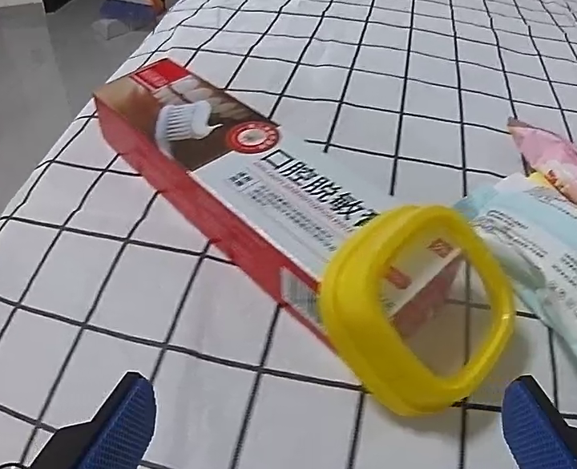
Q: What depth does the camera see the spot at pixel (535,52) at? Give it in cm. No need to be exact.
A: 38
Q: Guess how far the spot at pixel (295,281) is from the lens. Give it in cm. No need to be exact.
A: 18
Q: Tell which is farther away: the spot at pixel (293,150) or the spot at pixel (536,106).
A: spot at pixel (536,106)
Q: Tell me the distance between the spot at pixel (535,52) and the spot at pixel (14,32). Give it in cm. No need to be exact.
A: 277
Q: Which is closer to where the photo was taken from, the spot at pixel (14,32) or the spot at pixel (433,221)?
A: spot at pixel (433,221)
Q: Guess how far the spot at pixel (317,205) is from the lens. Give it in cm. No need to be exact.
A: 19
